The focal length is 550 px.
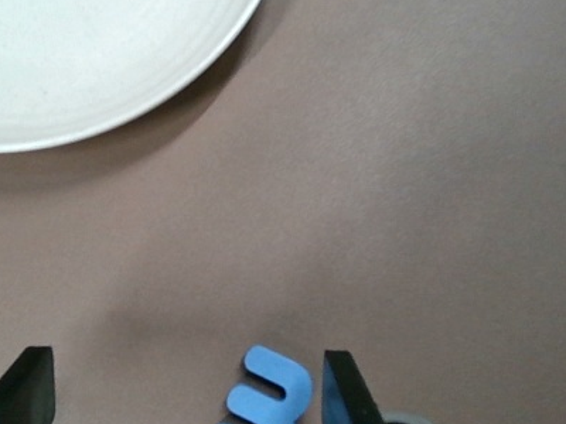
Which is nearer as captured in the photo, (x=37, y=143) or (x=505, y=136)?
(x=37, y=143)

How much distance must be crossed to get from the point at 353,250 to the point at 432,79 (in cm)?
7.3

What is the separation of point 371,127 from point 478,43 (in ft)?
0.18

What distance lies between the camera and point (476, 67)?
0.21m

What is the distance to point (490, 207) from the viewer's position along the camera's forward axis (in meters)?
0.20

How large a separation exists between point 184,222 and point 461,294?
9.9cm

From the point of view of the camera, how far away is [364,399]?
132mm

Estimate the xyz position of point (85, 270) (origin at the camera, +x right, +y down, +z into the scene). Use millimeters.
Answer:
(-70, 21, 190)

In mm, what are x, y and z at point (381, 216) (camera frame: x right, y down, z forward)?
(34, 1, 201)

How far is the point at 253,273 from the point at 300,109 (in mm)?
64

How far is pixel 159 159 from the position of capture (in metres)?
0.20

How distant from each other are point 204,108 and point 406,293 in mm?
98

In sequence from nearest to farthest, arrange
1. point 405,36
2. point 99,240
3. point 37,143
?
1. point 37,143
2. point 99,240
3. point 405,36

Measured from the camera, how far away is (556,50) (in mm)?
218

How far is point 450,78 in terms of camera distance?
8.38 inches

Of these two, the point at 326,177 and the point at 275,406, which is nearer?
the point at 275,406

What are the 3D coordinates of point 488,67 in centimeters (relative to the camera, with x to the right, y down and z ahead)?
(7.8, -5.6, 21.5)

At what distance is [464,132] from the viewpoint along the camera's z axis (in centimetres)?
20.9

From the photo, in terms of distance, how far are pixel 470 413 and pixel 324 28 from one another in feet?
0.48

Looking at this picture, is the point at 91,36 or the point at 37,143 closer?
the point at 37,143

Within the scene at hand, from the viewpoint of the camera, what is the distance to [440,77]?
0.21m

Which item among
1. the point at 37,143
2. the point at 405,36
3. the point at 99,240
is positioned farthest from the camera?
the point at 405,36

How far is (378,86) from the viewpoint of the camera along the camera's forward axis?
0.21 metres
